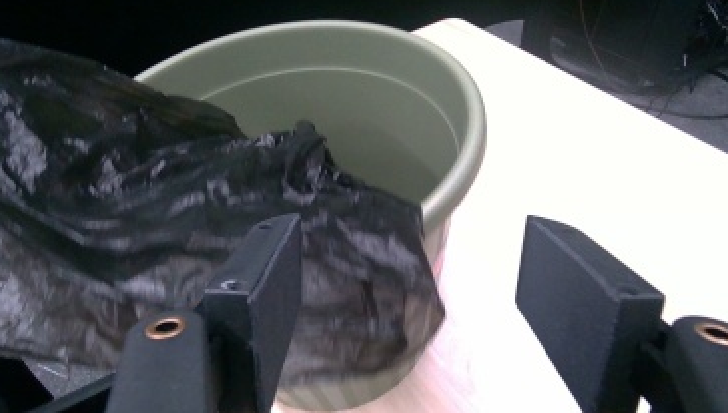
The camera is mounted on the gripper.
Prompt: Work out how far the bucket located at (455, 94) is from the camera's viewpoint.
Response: Estimated at 0.236 m.

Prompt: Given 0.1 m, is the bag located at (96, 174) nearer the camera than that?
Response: No.

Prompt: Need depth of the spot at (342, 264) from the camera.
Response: Around 0.132 m.

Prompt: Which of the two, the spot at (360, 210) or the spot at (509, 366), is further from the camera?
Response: The spot at (509, 366) is more distant.

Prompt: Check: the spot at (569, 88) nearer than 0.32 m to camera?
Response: No.

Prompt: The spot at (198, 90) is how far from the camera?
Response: Looks like 0.293 m.

